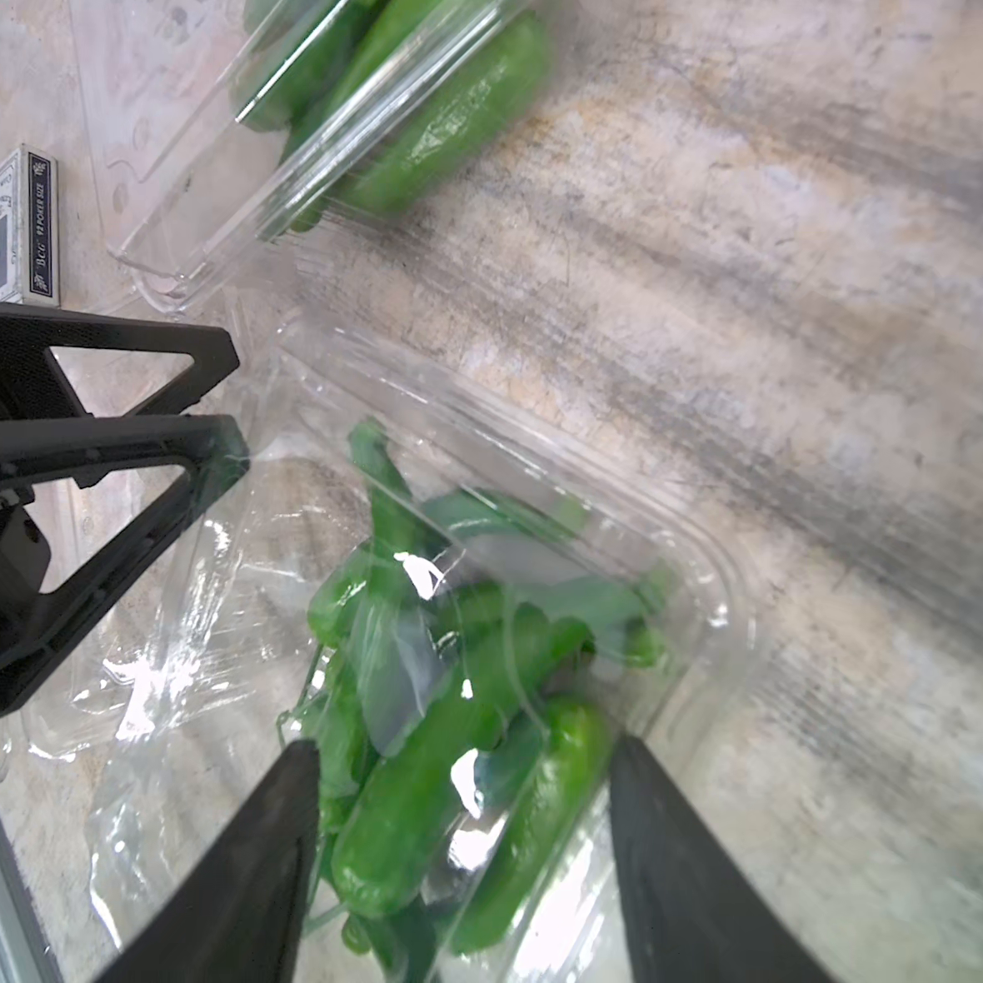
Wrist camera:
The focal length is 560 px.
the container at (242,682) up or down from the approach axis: down
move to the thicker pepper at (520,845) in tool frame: 1.2 cm right, then 3.3 cm down, then 1.0 cm forward
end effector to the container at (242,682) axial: 10.7 cm
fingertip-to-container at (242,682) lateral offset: 9.2 cm left
